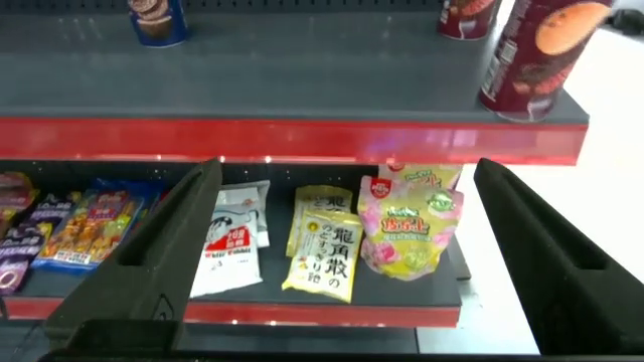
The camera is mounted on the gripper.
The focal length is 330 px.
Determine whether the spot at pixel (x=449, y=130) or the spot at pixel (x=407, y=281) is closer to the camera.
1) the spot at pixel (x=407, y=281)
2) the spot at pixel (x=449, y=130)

2

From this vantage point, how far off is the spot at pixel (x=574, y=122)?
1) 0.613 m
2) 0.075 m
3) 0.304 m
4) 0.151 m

3

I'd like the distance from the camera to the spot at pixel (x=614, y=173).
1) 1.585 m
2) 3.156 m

1

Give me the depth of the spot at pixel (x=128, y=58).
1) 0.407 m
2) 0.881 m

1

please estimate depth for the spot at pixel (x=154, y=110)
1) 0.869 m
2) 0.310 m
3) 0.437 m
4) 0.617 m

2

